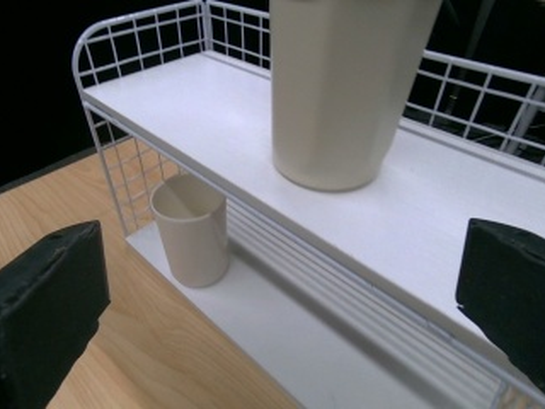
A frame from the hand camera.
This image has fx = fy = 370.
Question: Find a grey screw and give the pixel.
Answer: No grey screw in this image.

